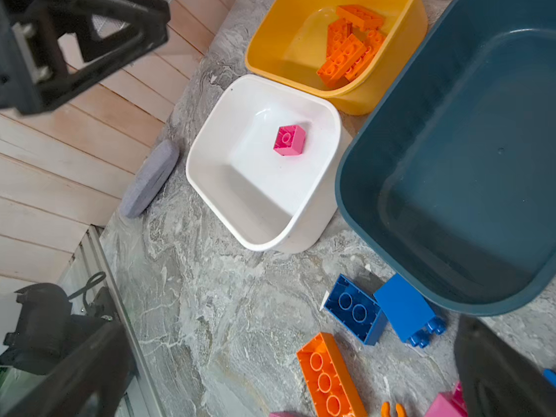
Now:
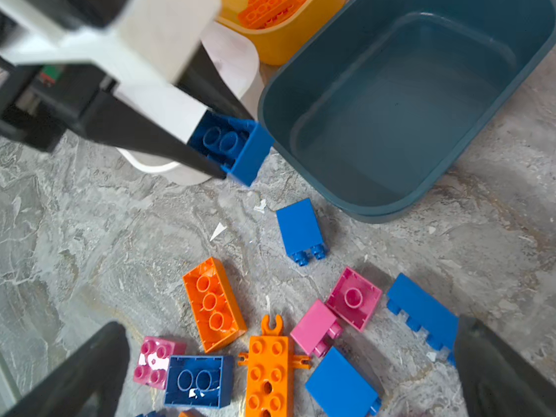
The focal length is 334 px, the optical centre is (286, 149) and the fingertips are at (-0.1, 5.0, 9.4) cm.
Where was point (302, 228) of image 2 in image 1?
[408, 306]
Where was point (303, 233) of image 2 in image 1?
[410, 312]
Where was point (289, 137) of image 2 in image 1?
[377, 204]
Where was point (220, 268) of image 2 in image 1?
[331, 344]
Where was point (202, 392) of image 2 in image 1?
out of view
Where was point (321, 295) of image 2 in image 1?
[447, 381]
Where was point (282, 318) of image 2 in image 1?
[404, 407]
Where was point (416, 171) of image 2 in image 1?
[542, 237]
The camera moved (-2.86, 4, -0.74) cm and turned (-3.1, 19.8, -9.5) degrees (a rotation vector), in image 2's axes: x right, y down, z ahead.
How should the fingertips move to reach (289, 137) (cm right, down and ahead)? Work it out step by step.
Same point in image 1: (377, 204)
Lens distortion: small, but non-square pixels can throw off triangulation
Depth by eye ≈ 34.4 cm
Right of the camera = (x - centre x) × depth / focal length = (289 - 286) × 34.4 / 334 = 0.3 cm
Down from the camera = (y - centre y) × depth / focal length = (137 - 149) × 34.4 / 334 = -1.2 cm
Offset = (right, down, depth) - fingertips = (0.3, -1.2, 34.4) - (-0.1, 5.0, 9.4) = (0.4, -6.2, 25.0) cm
Between the fingers? no
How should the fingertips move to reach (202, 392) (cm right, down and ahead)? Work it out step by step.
Same point in image 1: out of view, so can't triangulate
Depth by eye ≈ 26.0 cm
Right of the camera ≈ -6.5 cm
Down from the camera ≈ 17.8 cm
Offset = (right, down, depth) - fingertips = (-6.5, 17.8, 26.0) - (-0.1, 5.0, 9.4) = (-6.4, 12.8, 16.6) cm
Between the fingers? no
